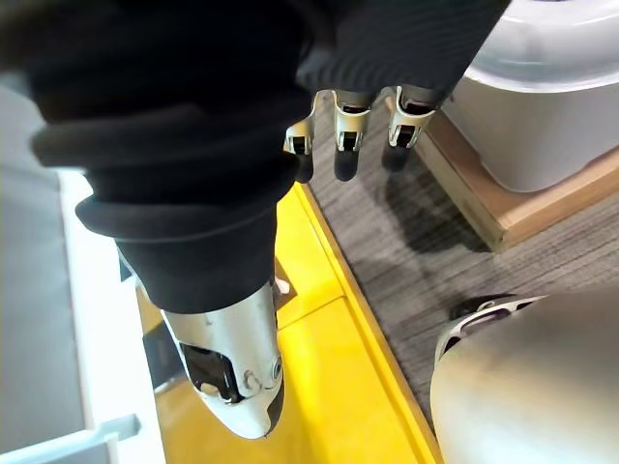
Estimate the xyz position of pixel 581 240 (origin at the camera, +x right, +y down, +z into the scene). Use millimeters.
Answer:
(457, -4, 476)

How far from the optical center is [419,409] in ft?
1.367

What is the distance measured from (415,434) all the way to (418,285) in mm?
280

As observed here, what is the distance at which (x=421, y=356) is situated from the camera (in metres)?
0.568

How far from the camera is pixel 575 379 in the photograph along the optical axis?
9.2 centimetres

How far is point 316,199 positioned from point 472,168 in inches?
15.71

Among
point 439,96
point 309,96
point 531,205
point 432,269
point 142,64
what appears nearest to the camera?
point 142,64

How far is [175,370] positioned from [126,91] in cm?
56.4

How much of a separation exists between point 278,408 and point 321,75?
0.094m

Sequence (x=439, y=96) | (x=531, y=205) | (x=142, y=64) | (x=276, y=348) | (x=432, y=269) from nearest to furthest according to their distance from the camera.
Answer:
(x=142, y=64)
(x=276, y=348)
(x=439, y=96)
(x=531, y=205)
(x=432, y=269)

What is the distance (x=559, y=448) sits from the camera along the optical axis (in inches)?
3.23

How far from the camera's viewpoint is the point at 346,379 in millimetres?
429

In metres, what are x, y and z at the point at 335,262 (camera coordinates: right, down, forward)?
(0.055, 0.032, 0.481)

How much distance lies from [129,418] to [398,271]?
2.813ft

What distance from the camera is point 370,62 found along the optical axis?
0.068 m

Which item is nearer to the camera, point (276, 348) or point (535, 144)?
point (276, 348)

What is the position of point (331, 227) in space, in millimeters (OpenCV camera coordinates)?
(71, -37, 710)

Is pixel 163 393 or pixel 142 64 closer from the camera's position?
pixel 142 64

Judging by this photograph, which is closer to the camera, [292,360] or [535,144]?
[535,144]

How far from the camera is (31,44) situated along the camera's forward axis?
0.119ft

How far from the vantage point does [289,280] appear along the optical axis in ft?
1.635

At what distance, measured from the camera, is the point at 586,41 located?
14.3 cm

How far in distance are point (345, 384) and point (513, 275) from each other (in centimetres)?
35.2
